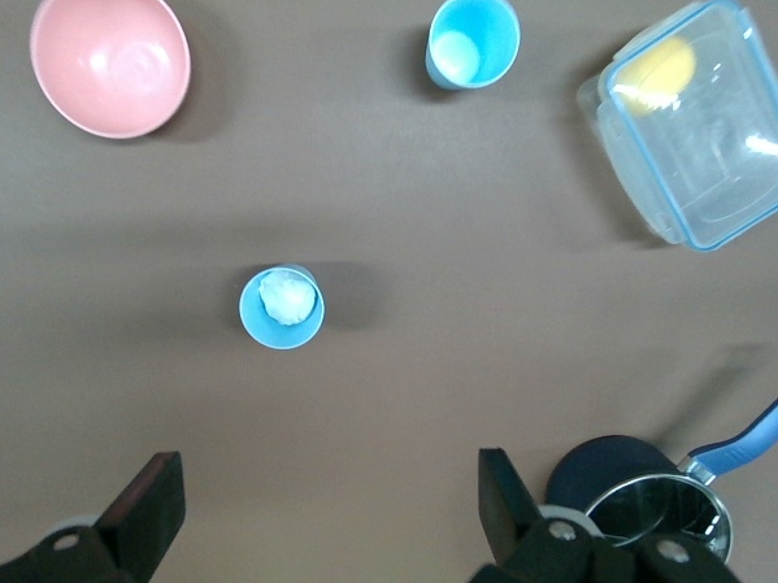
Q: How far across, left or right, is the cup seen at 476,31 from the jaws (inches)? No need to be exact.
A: 5 inches right, roughly.
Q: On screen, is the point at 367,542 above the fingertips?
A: No.
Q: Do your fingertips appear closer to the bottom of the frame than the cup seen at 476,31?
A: Yes.
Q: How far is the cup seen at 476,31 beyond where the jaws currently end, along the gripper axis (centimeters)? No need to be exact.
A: 34 centimeters or so.
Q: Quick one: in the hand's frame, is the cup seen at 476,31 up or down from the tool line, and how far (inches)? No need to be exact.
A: Shift 10 inches up.
